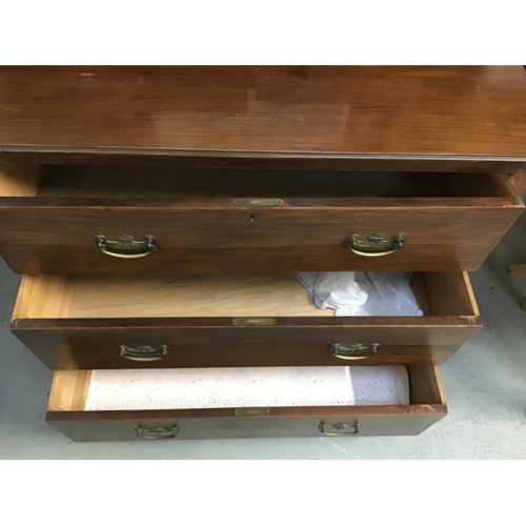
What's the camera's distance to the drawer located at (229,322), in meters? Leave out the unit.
1.633
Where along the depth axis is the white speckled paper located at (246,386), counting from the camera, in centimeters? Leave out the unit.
197.3
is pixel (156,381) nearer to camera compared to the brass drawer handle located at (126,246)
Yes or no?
No
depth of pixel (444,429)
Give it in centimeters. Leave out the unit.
207.8
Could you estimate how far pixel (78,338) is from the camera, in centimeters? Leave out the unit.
167.2
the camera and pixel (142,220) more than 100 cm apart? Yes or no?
Yes
